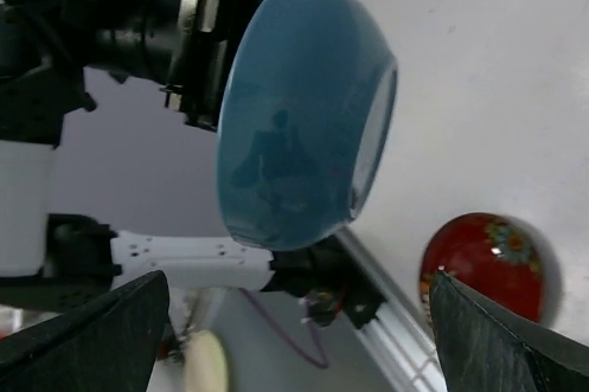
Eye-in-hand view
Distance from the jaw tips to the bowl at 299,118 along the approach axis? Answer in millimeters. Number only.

40

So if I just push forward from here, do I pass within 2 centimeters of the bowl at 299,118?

No.

